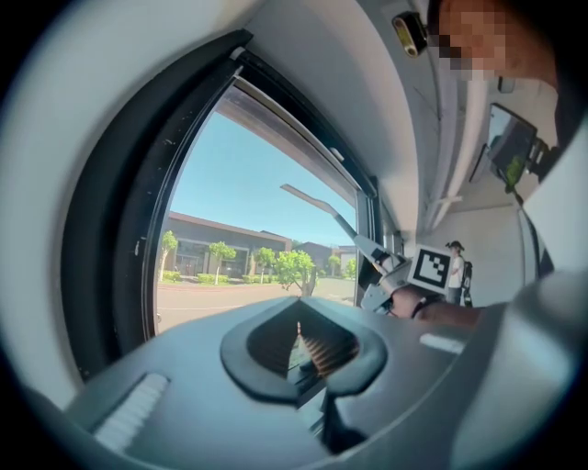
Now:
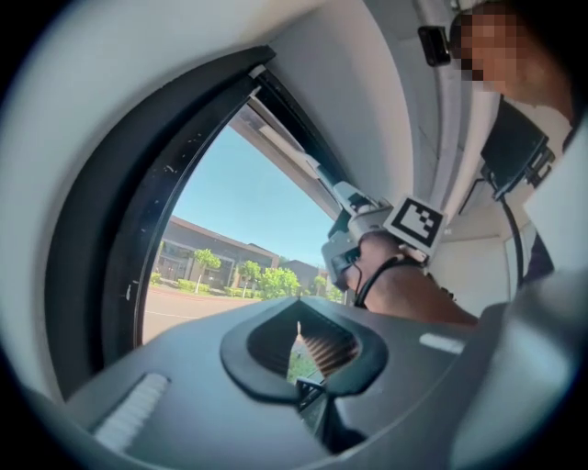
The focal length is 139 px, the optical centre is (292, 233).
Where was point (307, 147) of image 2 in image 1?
[300, 117]
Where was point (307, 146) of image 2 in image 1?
[300, 116]
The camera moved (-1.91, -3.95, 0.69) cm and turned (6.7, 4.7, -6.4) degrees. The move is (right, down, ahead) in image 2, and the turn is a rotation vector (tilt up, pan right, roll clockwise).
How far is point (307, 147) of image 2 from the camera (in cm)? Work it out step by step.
In image 1: (300, 117)
Lens distortion: too large to triangulate
Estimated depth ≈ 34.4 cm
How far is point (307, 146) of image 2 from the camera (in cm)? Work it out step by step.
In image 1: (300, 116)
Lens distortion: too large to triangulate
Estimated depth ≈ 34.1 cm
